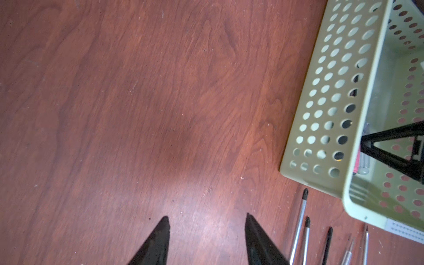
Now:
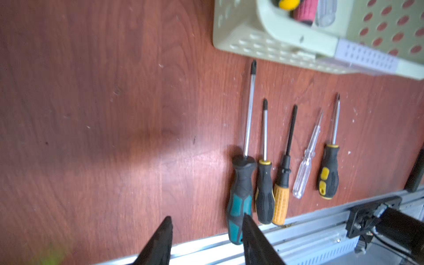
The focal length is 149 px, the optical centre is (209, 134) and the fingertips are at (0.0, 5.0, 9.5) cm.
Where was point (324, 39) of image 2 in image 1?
[379, 218]
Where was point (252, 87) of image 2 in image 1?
[303, 209]
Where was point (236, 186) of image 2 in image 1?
out of view
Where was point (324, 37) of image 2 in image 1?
[379, 216]
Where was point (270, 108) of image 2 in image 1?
[311, 226]
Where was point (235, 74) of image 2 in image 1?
[289, 193]
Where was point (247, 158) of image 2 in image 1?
out of view
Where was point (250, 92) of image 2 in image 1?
[300, 211]
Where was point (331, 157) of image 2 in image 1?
out of view
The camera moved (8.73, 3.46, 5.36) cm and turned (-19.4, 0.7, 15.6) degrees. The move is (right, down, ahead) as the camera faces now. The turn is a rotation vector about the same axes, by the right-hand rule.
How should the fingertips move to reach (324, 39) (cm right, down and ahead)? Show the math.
Same point in image 1: (379, 218)
Lens distortion: small, but non-square pixels can throw off triangulation
Estimated depth ≈ 9.1 cm
Right of the camera ≈ 7.1 cm
Down from the camera ≈ -5.5 cm
From the fingertips = (right, down, depth) − fingertips = (7.1, -5.5, 9.1) − (0.0, 5.0, 9.5) = (7.1, -10.5, -0.4) cm
Would the fingertips close on that exact spot? no
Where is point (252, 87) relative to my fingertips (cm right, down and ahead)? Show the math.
Same point in image 1: (303, 209)
Lens distortion: small
With the camera's turn undone = (303, 209) rotated by (19.4, -0.7, -15.6) degrees = (302, 129)
Shift in x = 302 − 252 = 50 px
Pixels from centre = 302 − 209 = 93 px
Depth = (focal length × move right − pixels from centre × move ahead) / shift = (149 × 8.73 − 93 × 5.36) / 50 = (1300.77 − 498.48) / 50 = 802.29 / 50 = 16.0 cm
Right of the camera ≈ 4.6 cm
Down from the camera ≈ -4.7 cm
From the fingertips = (right, down, depth) − fingertips = (4.6, -4.7, 16.0) − (0.0, 5.0, 9.5) = (4.6, -9.7, 6.5) cm
Would the fingertips close on that exact spot? no
